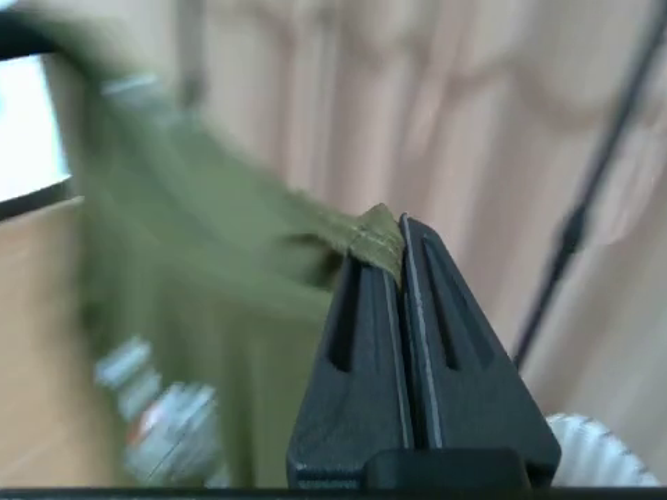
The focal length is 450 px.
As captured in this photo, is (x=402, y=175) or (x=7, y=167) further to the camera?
(x=7, y=167)

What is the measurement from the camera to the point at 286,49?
874mm

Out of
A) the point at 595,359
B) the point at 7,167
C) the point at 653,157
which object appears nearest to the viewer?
the point at 653,157

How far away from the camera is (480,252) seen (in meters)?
0.864

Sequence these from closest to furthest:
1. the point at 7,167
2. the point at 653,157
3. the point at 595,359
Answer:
the point at 653,157 < the point at 595,359 < the point at 7,167

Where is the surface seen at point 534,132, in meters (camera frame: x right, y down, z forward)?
(0.322, -0.188, 0.706)

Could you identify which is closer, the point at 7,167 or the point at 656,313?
the point at 656,313

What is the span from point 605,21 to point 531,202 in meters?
0.286

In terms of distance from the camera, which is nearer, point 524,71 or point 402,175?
point 524,71

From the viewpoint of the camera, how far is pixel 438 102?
0.751m

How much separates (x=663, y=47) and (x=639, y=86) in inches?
2.05

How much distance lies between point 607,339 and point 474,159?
0.415 meters

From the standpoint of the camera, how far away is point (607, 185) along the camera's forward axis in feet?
2.222

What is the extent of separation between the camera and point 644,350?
775 mm

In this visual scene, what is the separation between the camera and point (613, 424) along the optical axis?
0.876m

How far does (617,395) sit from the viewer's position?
84.3cm

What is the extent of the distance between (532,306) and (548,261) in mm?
104

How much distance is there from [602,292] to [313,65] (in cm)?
67.1

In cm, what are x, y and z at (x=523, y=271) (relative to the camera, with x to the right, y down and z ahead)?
(35.3, 4.0, 82.3)

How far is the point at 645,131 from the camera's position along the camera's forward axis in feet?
2.032

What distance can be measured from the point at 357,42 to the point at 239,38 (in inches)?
10.68

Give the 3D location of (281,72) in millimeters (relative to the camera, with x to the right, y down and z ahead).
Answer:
(-102, -351, 901)

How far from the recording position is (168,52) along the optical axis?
40.02 inches
